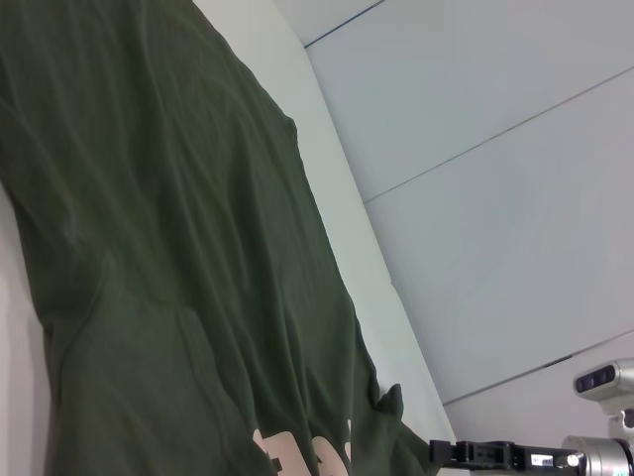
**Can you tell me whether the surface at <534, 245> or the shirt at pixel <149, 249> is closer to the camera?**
shirt at pixel <149, 249>

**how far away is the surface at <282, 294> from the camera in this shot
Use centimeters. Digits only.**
47.6

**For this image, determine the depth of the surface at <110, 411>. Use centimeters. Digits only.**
22.9

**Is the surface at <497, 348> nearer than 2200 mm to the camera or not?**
yes

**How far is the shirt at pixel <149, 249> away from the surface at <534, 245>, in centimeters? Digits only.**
76.8

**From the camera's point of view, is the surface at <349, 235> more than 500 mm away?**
yes

